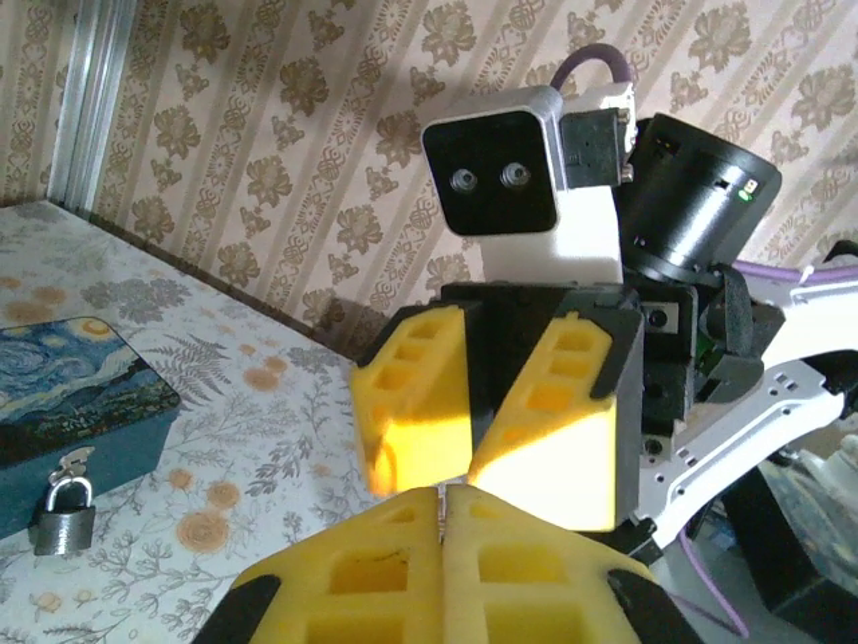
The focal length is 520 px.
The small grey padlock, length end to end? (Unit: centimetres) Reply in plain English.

Roughly 5.1 centimeters.

